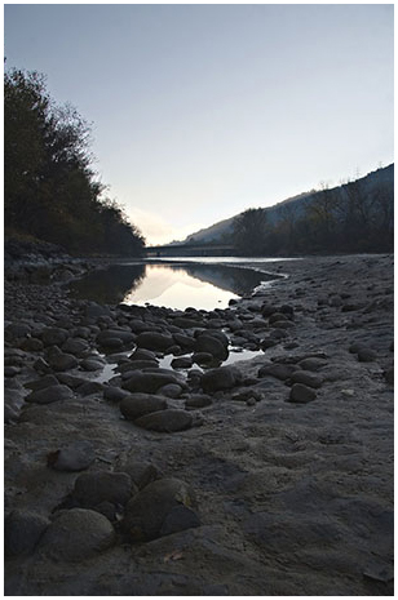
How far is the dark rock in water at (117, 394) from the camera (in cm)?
403.1
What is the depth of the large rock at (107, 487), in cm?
229.1
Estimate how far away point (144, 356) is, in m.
5.660
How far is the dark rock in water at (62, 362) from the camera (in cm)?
523.4
